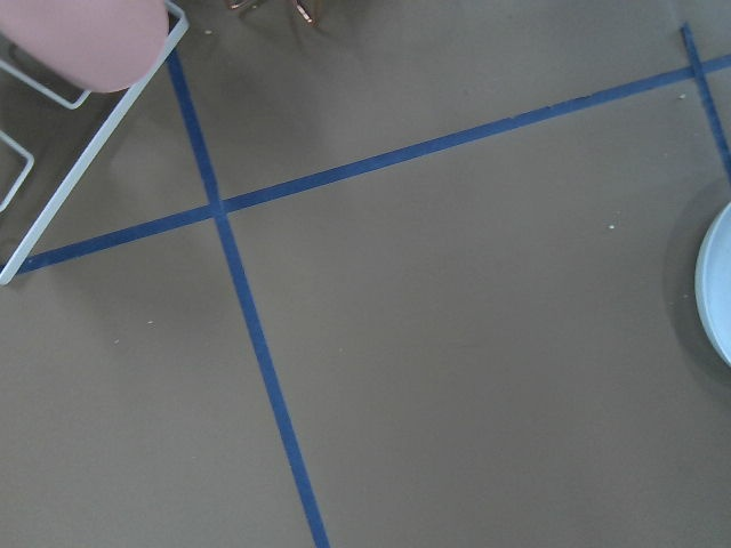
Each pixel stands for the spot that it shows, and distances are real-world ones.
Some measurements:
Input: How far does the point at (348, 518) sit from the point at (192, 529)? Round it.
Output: 11 centimetres
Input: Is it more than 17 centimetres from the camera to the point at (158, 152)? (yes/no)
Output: yes
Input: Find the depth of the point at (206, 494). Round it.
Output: 37 centimetres
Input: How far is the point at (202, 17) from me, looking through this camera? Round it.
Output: 39 centimetres
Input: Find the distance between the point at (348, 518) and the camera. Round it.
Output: 38 centimetres
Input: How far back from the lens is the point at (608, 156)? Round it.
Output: 42 centimetres
